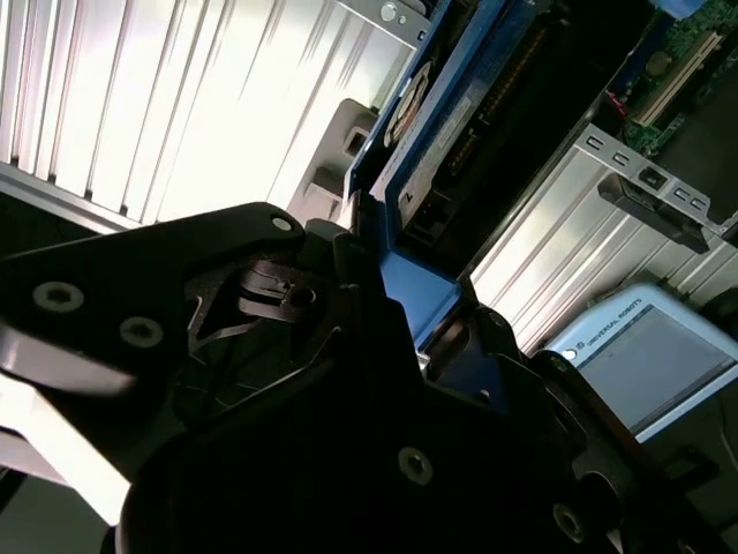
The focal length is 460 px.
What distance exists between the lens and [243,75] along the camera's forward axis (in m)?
0.438

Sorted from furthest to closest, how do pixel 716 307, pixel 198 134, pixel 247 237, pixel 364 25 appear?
1. pixel 716 307
2. pixel 198 134
3. pixel 364 25
4. pixel 247 237

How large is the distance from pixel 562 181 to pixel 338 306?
0.454 meters

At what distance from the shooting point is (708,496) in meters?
2.048

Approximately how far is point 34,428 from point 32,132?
533 millimetres

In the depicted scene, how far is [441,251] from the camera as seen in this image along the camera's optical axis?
13.5 centimetres

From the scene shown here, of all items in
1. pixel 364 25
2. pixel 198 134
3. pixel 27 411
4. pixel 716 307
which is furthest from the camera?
pixel 716 307

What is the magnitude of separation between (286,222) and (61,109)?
48.0 cm

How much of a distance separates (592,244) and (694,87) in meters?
0.179

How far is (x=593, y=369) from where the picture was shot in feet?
1.880

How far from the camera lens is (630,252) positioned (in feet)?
1.721

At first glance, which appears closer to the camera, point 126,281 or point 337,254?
point 126,281

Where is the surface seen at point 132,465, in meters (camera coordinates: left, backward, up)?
(0.032, -0.061, -0.026)

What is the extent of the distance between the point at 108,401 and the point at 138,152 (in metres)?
0.488

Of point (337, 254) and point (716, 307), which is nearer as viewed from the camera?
point (337, 254)

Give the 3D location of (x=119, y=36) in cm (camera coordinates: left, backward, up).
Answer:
(23.3, -42.4, 22.4)

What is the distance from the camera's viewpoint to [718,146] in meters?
0.371

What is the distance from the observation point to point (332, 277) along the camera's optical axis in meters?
0.110

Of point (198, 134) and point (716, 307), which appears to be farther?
point (716, 307)

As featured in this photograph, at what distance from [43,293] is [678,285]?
2.099ft

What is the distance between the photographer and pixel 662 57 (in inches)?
15.70

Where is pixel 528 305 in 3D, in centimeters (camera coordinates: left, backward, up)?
(-20.1, -56.7, -3.8)

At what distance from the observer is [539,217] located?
0.507m
